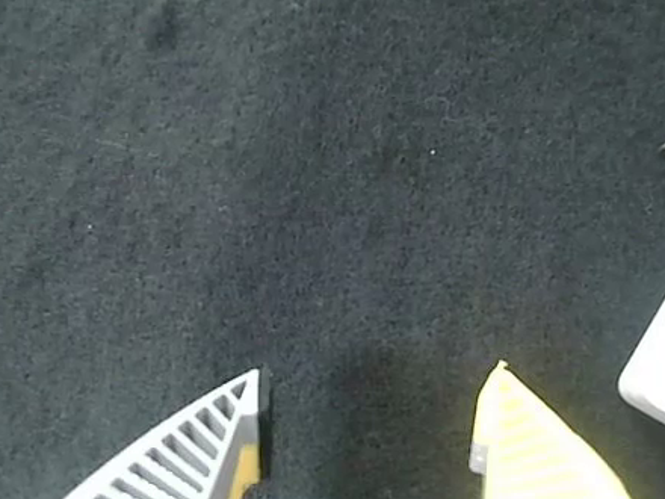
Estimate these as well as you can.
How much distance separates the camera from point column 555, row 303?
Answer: 13cm
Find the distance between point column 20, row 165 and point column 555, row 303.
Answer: 12cm
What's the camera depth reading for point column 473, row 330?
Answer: 13cm
